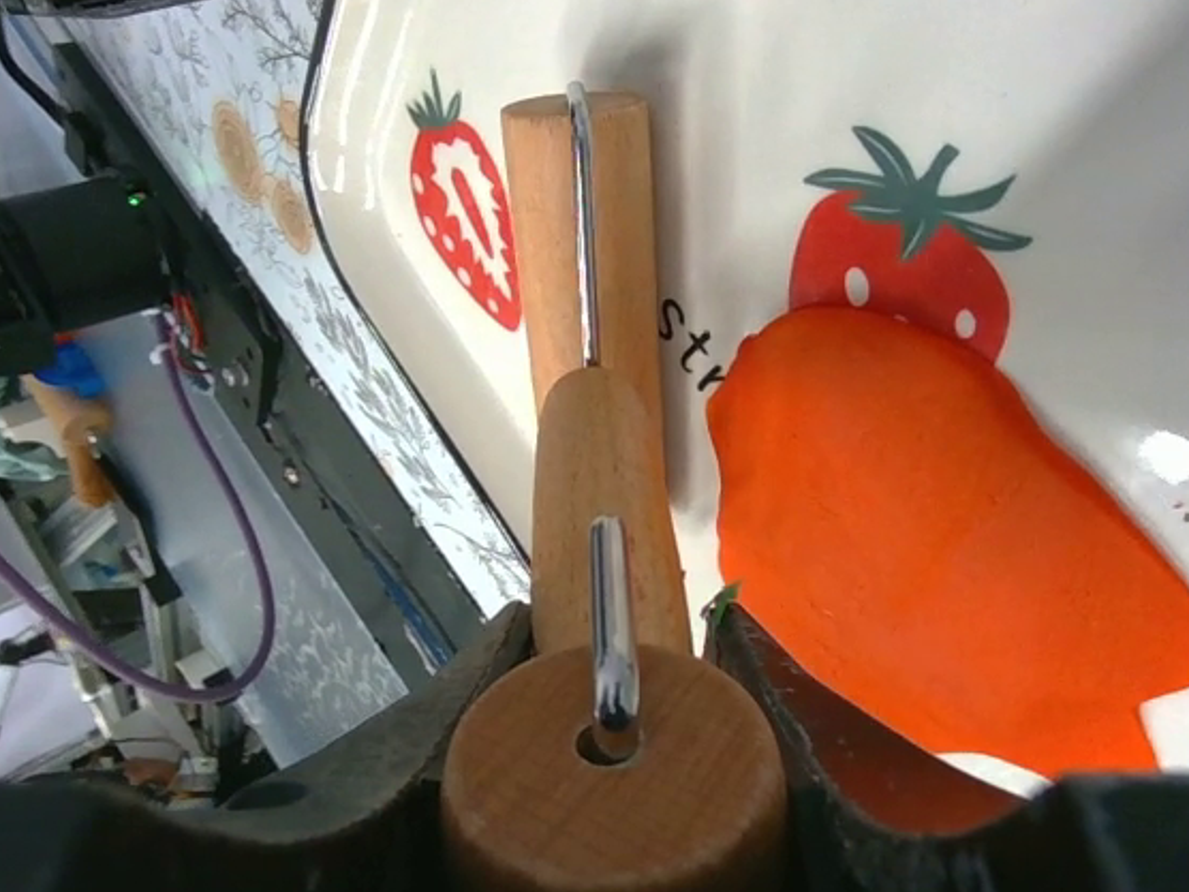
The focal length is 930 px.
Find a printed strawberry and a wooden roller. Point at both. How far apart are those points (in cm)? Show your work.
Printed strawberry: at (454, 182), depth ~ 25.5 cm
Wooden roller: at (78, 418), depth ~ 71.2 cm
Difference in the image plane ~ 38.0 cm
Depth difference = 71.2 - 25.5 = 45.7 cm
Straight-line distance = sqrt(difference in the image plane**2 + depth difference**2) = sqrt(38.0**2 + 45.7**2) = 59.4 cm
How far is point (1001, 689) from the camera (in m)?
0.191
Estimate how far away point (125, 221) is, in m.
0.416
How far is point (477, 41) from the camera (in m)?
0.225
